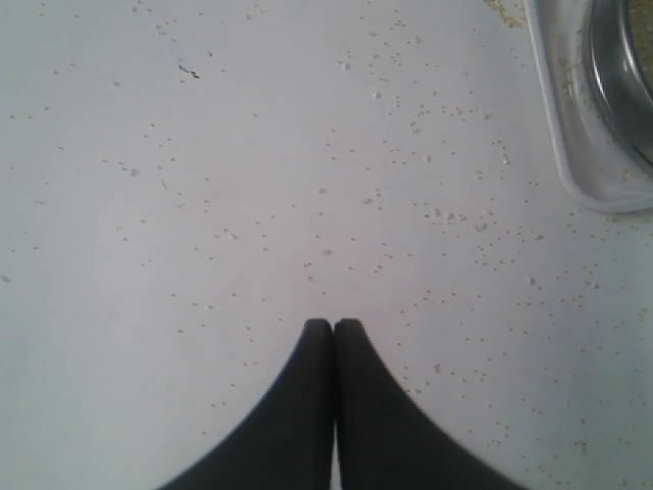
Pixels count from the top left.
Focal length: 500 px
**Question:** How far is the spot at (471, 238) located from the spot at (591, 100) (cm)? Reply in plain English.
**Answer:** Straight-line distance, the spot at (471, 238) to the spot at (591, 100): 11.3 cm.

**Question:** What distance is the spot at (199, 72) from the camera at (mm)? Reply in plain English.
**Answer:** From the viewpoint of this photo, the spot at (199, 72) is 302 mm away.

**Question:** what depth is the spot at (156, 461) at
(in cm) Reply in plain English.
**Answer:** From where the picture was taken, the spot at (156, 461) is about 28.2 cm away.

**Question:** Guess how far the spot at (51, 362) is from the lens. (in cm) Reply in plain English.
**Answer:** The camera is separated from the spot at (51, 362) by 28.1 cm.

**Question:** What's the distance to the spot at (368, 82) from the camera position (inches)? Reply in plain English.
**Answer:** In this image, the depth of the spot at (368, 82) is roughly 12.2 in.

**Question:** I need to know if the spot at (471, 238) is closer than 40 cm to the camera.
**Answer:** Yes.

